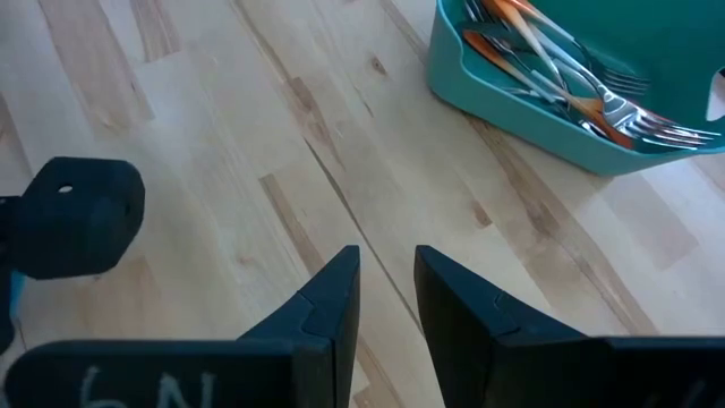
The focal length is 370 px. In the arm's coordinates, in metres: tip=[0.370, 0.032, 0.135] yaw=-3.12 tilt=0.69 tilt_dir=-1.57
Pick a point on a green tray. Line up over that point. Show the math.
Green tray: at (630, 39)
Going straight down, the gripper lands at: (372, 303)
Offset right in the picture: about 0.215 m
Offset up in the picture: about 0.209 m
Picture right, in the arm's axes = (cos(yaw), sin(yaw)) = (cos(-3.12), sin(-3.12)) = (-1.000, -0.022)
Picture up, in the arm's axes = (-sin(yaw), cos(yaw)) = (0.022, -1.000)
Move = offset right * picture right + offset up * picture up = 0.215 * (-1.000, -0.022) + 0.209 * (0.022, -1.000) = (-0.210, -0.214) m
Target = tip + move = (0.370, 0.032) + (-0.210, -0.214) = (0.160, -0.182) m
Distance to move = sqrt((-0.210)^2 + (-0.214)^2) = 0.300 m
Lined up to begin with (within 0.02 m)? 0.300 >= 0.02, so no
